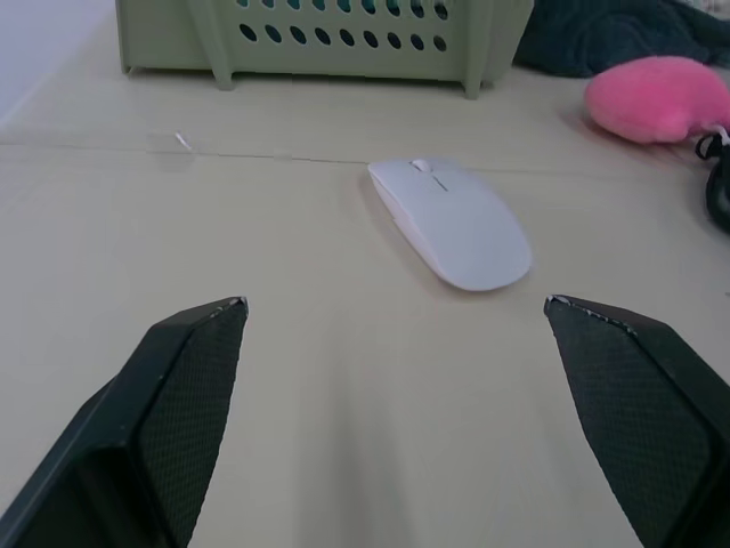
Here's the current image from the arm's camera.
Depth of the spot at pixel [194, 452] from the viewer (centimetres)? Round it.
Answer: Around 7 cm.
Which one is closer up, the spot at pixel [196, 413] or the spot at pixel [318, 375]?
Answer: The spot at pixel [196, 413].
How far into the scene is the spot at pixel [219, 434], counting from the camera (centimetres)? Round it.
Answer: Around 8 cm.
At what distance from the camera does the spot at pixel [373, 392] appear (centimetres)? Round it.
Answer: Around 19 cm.
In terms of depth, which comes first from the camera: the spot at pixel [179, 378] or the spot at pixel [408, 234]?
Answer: The spot at pixel [179, 378].
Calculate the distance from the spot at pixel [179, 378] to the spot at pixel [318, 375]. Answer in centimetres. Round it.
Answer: Around 13 cm.
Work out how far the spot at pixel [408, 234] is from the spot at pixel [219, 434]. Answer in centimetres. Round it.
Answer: Around 19 cm.
